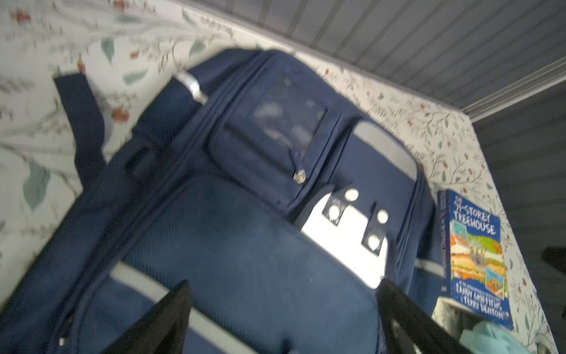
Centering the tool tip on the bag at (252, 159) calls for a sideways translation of 3.0 cm left.
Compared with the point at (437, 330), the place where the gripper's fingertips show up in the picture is higher.
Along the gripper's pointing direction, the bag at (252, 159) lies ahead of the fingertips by 13.4 cm.
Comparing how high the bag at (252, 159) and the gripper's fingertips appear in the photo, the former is higher.
